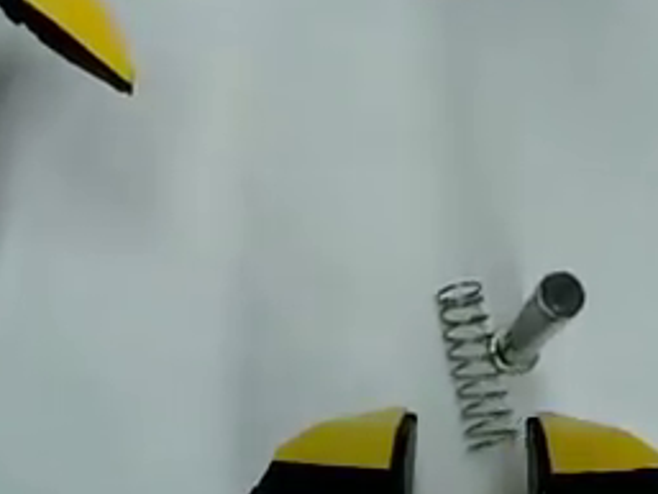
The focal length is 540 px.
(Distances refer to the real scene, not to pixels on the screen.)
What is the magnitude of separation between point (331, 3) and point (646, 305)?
190 mm

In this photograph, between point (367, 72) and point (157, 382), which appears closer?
point (157, 382)

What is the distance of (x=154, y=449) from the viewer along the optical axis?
6.54 inches

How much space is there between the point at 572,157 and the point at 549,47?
6.0cm

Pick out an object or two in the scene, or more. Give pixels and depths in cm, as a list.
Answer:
- loose spring (464,359): 16.6 cm
- bare metal pin (536,316): 11.9 cm

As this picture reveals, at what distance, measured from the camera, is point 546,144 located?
0.195 m

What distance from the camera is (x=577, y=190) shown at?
185 millimetres

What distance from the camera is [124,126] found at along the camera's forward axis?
220 millimetres

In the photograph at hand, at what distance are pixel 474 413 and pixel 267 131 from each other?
12.9cm

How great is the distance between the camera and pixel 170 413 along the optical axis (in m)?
0.170

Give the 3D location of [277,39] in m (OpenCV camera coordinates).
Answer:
(-0.026, -0.091, 0.231)

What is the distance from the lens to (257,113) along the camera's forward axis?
21.4cm

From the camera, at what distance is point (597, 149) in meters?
0.191

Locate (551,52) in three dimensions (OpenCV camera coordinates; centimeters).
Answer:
(9.7, -8.6, 21.4)

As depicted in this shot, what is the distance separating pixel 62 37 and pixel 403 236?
0.429 ft

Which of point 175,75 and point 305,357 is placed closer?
point 305,357

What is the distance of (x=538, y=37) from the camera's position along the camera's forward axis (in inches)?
8.59

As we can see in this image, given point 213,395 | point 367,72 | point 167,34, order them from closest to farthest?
point 213,395, point 367,72, point 167,34
